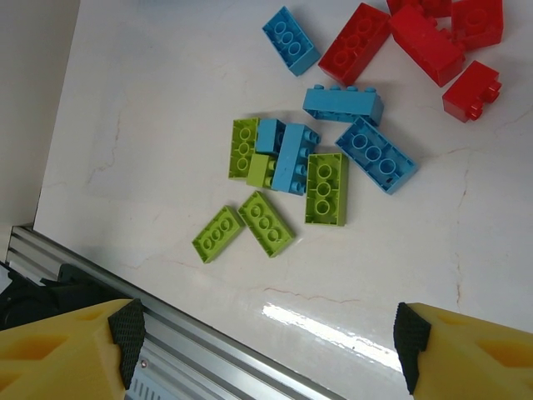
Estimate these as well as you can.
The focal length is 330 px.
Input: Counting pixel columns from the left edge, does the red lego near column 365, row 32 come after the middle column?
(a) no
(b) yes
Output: (b) yes
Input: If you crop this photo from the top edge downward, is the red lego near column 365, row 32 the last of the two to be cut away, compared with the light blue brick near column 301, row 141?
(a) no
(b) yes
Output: (a) no
